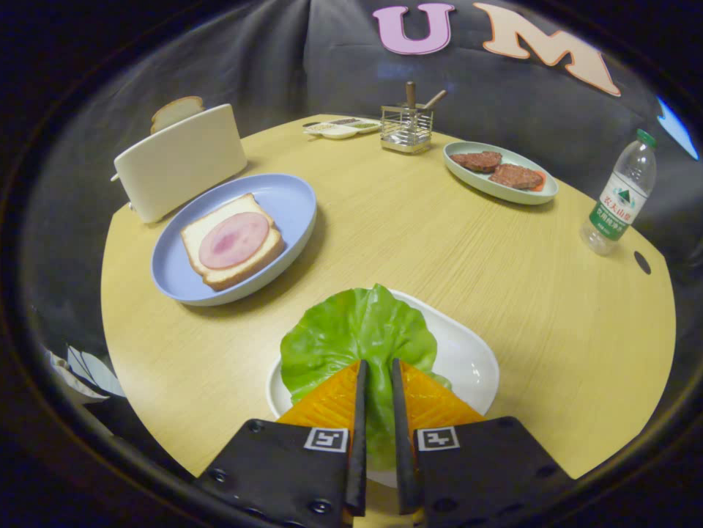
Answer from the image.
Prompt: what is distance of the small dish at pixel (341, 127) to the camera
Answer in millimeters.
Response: Approximately 501 millimeters.

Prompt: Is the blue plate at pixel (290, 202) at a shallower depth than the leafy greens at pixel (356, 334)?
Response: Nope

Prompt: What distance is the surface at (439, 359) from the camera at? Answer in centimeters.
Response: The surface at (439, 359) sits about 16.1 centimeters away.

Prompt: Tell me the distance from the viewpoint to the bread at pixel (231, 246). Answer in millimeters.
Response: It's 225 millimeters away.

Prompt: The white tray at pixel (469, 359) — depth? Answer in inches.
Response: About 6.1 inches from the camera.

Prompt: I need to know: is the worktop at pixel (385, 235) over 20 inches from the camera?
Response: Nope

